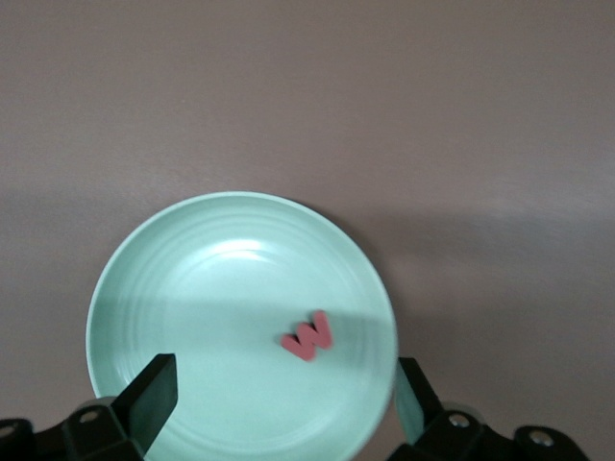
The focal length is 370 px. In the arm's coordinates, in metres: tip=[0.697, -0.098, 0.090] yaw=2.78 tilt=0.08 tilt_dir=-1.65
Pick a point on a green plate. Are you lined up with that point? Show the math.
Green plate: at (221, 274)
Where the gripper would land: (298, 324)
Offset right in the image ≈ -0.053 m
Offset up in the image ≈ 0.035 m
Image right, in the arm's axes = (cos(yaw), sin(yaw)) = (cos(2.78), sin(2.78)) = (-0.935, 0.354)
Image up, in the arm's axes = (-sin(yaw), cos(yaw)) = (-0.354, -0.935)
Move = offset right × image right + offset up × image up = -0.053 × (-0.935, 0.354) + 0.035 × (-0.354, -0.935) = (0.037, -0.051) m
Target = tip + move = (0.697, -0.098) + (0.037, -0.051) = (0.734, -0.149) m
Length of the move = √(0.037² + (-0.051)²) = 0.063 m
Lined up (within 0.02 m)? 0.063 ≥ 0.02, so no
